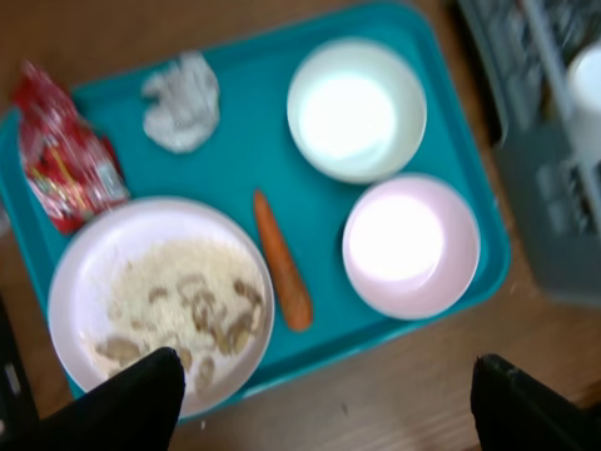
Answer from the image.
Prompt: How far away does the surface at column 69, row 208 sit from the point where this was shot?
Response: 0.348 metres

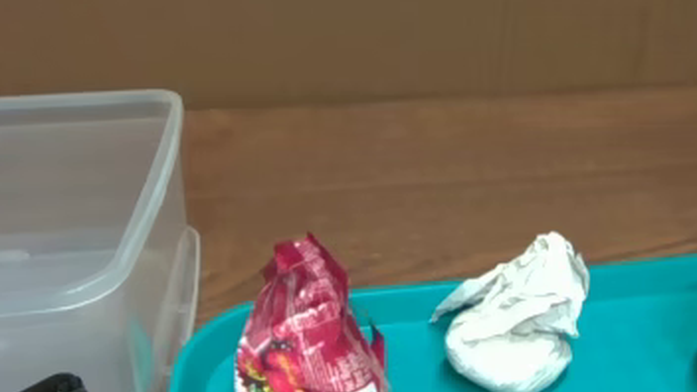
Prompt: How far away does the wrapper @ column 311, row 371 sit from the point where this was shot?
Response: 0.293 metres

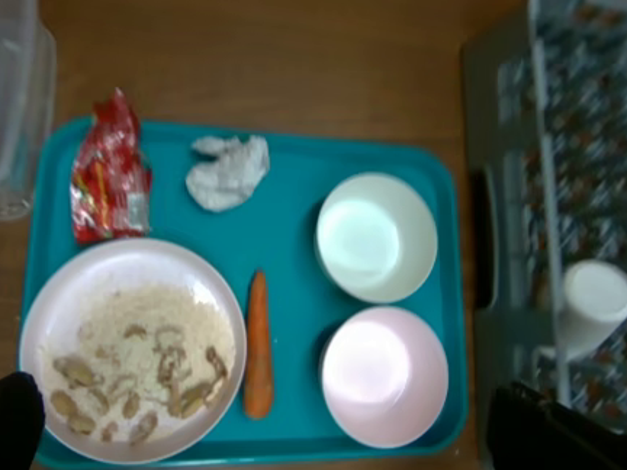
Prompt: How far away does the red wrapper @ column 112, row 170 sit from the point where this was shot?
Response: 0.398 metres

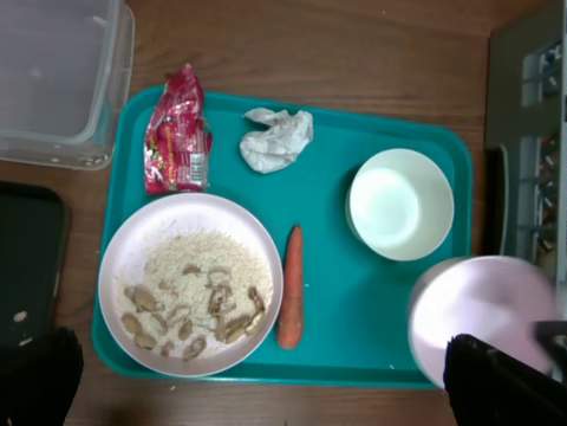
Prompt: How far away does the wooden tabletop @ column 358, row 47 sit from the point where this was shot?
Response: 0.475 metres

